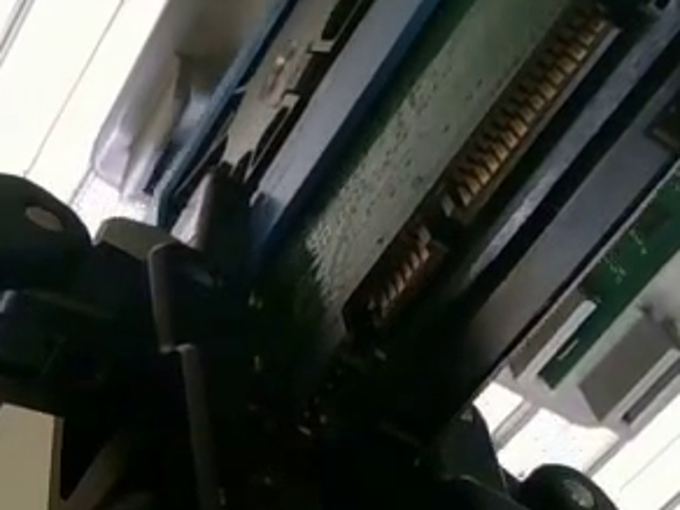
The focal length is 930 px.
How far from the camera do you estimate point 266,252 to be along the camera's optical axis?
0.135 m

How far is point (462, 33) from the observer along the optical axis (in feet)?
0.384

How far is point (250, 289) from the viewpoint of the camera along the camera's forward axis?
0.422 ft

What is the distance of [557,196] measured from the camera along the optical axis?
0.100 meters

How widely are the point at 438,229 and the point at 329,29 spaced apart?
0.068 metres

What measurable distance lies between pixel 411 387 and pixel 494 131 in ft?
0.102

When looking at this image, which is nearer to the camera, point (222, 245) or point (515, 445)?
point (222, 245)

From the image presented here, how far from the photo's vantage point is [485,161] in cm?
10.4

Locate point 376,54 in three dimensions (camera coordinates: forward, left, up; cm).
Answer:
(13.3, -0.5, 2.8)

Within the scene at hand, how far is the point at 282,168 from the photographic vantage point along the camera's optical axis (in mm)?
147

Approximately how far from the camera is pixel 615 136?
9.8cm

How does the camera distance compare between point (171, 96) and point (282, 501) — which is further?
point (171, 96)

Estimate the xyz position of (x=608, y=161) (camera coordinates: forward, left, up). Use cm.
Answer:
(9.8, -2.7, 0.9)

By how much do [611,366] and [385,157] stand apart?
217 millimetres

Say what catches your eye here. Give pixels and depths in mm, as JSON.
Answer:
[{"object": "disk", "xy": [471, 150], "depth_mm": 105}]

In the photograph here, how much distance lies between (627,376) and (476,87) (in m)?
0.222

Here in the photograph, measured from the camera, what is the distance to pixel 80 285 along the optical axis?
11.0 centimetres
